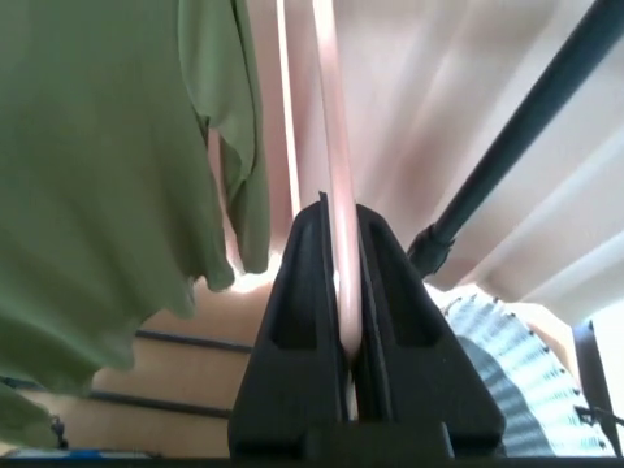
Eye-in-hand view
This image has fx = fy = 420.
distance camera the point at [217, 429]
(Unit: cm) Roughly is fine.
I'd estimate 98 centimeters.
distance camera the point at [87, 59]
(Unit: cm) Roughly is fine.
I'd estimate 34 centimeters.
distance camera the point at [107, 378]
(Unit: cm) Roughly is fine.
I'd estimate 99 centimeters.
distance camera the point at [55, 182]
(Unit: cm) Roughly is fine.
I'd estimate 40 centimeters.
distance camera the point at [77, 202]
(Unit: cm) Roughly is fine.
I'd estimate 44 centimeters.
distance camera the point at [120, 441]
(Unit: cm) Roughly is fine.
I'd estimate 94 centimeters.
